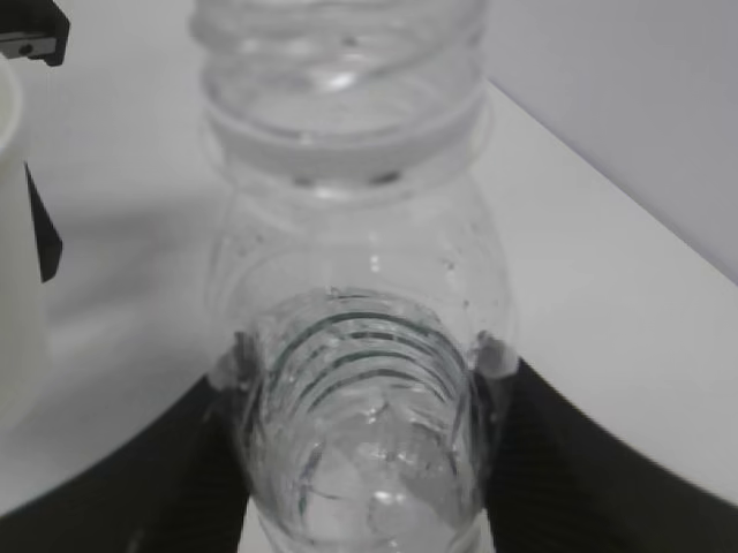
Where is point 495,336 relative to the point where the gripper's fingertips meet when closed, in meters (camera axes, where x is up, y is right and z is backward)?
(-0.022, 0.073, -0.207)

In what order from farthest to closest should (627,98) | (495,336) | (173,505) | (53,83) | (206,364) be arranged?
(627,98)
(53,83)
(495,336)
(206,364)
(173,505)

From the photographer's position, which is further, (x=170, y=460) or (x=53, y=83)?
(x=53, y=83)

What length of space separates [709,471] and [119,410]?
30.1cm

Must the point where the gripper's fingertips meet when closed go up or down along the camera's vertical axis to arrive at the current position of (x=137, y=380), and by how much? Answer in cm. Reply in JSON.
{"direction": "down", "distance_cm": 3.3}

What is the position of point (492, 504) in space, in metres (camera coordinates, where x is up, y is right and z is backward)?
(-0.045, 0.022, -0.102)

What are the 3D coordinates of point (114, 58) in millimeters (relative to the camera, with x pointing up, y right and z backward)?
(144, -187, -416)

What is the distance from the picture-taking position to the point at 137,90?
40.0cm

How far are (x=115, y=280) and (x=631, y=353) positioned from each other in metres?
0.30

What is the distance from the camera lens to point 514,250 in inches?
15.15

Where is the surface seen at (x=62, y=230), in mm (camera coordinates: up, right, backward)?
(13, -168, -310)

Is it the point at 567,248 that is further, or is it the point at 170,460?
the point at 567,248

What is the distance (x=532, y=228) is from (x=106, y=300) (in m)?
0.28

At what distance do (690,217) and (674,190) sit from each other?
0.02m

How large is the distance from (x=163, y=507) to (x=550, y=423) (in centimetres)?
5.4

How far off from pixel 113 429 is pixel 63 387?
3.1 cm

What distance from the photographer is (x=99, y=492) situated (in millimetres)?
68

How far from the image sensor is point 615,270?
396 mm

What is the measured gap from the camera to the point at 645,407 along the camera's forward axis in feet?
1.06

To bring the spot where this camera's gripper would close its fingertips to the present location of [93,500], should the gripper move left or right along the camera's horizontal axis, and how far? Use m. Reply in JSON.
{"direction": "left", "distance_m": 0.031}

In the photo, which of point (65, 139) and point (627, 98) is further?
point (627, 98)

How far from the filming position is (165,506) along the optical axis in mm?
65

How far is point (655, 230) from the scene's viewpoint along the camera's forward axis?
43.6 cm

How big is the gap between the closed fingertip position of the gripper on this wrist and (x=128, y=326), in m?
0.20

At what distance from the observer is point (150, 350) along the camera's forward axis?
0.907 ft

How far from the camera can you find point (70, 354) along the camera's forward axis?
266 mm

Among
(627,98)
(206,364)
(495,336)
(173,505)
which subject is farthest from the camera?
(627,98)
